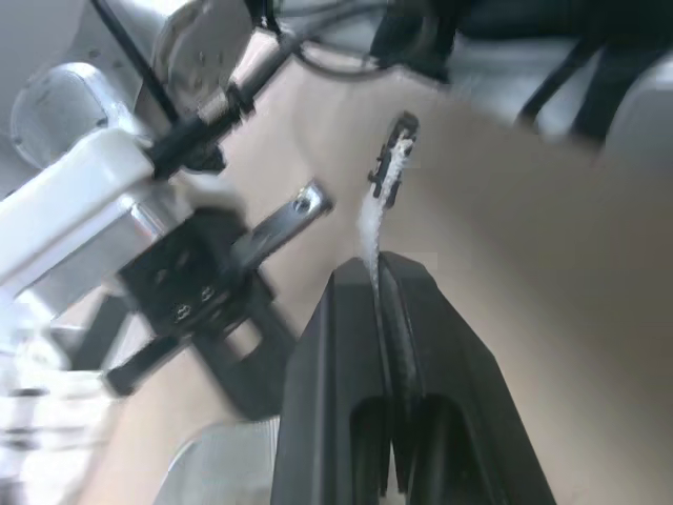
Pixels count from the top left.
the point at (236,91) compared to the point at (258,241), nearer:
The point at (236,91)
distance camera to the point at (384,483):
6.0 cm
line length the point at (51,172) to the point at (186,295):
6.2 cm
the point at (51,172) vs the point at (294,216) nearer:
The point at (51,172)
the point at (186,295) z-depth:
14.3 cm
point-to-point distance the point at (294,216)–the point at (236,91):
5.0 cm
